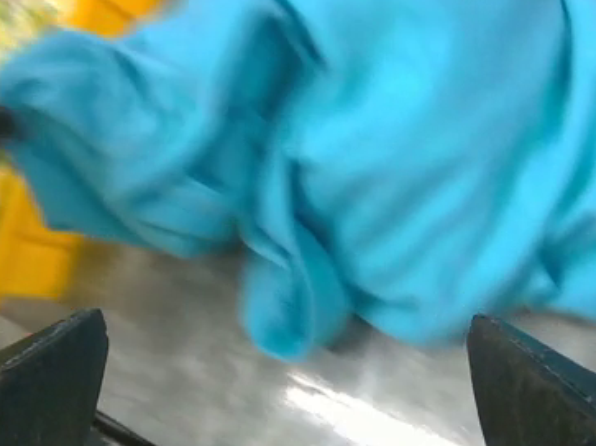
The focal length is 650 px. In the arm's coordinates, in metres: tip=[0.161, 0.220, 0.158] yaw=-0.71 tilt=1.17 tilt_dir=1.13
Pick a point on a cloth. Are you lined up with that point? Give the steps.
Cloth: at (434, 127)
Spot straight below the gripper: (484, 359)
Error right in the image ≈ 0.006 m (as if seen from straight overhead; perspective puts the point's pixel left of the landing spot)
Error up in the image ≈ 0.082 m
Image right, in the arm's axes = (cos(yaw), sin(yaw)) = (cos(-0.71), sin(-0.71)) = (0.758, -0.652)
Image up, in the arm's axes = (-sin(yaw), cos(yaw)) = (0.652, 0.758)
Move = error right · image right + error up · image up = 0.006 · (0.758, -0.652) + 0.082 · (0.652, 0.758) = (0.058, 0.058) m
New position = tip + move = (0.161, 0.220) + (0.058, 0.058) = (0.219, 0.278) m
Length of the move = √(0.058² + 0.058²) = 0.082 m
Lined up (within 0.02 m)? 0.082 ≥ 0.02, so no
